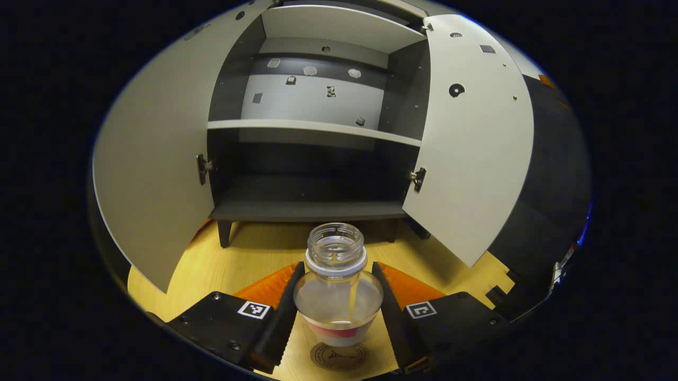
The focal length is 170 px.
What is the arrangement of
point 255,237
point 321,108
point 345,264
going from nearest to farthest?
point 345,264
point 255,237
point 321,108

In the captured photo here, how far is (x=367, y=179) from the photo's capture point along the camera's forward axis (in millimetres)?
573

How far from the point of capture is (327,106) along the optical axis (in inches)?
19.63

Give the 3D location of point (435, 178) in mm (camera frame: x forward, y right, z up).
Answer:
(304, 193, 33)

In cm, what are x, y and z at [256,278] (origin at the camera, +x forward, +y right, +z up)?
(26.9, -16.8, -19.6)

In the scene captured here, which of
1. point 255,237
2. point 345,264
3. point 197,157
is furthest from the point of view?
point 255,237

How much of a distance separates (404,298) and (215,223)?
51.0cm

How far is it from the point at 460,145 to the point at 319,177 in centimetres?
41.5

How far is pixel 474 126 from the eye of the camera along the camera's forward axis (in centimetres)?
20.1

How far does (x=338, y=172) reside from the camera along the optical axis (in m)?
0.596

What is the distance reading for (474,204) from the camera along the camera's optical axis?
213mm

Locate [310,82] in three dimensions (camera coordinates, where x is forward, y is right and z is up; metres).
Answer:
(0.443, -0.099, 0.413)

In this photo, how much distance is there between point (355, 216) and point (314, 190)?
5.82 inches

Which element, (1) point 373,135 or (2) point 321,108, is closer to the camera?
(1) point 373,135

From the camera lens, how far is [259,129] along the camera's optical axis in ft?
1.536

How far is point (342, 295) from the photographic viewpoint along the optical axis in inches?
3.37

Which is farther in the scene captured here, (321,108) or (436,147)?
(321,108)

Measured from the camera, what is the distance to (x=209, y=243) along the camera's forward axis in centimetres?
31.6

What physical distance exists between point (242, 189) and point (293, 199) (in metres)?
0.148

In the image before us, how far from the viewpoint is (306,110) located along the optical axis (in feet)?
1.613

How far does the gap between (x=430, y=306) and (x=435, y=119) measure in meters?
0.377

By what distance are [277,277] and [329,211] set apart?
24.4 centimetres

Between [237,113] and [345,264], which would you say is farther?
[237,113]
